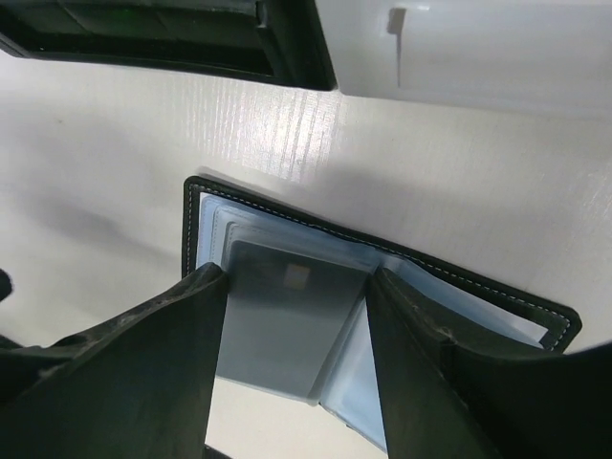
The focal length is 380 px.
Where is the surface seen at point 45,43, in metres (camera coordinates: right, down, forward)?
(-0.084, -0.060, 0.121)

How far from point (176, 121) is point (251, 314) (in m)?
0.087

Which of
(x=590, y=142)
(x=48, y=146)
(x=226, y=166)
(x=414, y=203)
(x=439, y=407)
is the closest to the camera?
(x=439, y=407)

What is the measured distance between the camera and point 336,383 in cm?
18.1

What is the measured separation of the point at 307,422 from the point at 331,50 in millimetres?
199

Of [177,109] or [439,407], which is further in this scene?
[177,109]

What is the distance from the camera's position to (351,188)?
0.464 feet

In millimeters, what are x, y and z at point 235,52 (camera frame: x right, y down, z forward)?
(-18, -46, 98)

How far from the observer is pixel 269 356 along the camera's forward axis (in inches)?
6.82

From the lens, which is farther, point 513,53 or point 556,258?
point 556,258

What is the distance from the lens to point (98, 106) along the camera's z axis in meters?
0.169

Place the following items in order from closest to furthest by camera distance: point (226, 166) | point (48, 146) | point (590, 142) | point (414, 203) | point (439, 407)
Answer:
1. point (439, 407)
2. point (590, 142)
3. point (414, 203)
4. point (226, 166)
5. point (48, 146)

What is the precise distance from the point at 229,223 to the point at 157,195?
4.5cm

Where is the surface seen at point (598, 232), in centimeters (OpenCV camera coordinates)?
(9.3, 0.2, 11.7)

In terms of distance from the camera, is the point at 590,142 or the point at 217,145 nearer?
the point at 590,142

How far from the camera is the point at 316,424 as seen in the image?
21.0 centimetres

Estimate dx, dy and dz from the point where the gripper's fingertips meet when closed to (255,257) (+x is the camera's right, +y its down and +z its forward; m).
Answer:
(-0.016, -0.007, -0.004)

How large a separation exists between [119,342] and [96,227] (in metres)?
0.160

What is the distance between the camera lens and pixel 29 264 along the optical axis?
0.818ft

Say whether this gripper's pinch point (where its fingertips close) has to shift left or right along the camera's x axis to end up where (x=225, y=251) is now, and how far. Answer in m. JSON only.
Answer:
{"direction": "left", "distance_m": 0.030}

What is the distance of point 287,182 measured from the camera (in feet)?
0.493

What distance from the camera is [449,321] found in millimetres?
87

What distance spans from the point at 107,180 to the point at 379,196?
5.33 inches

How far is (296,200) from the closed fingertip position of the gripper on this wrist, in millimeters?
29

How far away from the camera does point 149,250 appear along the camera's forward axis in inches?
7.79

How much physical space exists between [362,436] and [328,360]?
0.063m

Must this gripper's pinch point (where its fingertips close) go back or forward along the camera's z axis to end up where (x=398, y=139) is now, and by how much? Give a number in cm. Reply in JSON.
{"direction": "back", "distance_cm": 2.2}
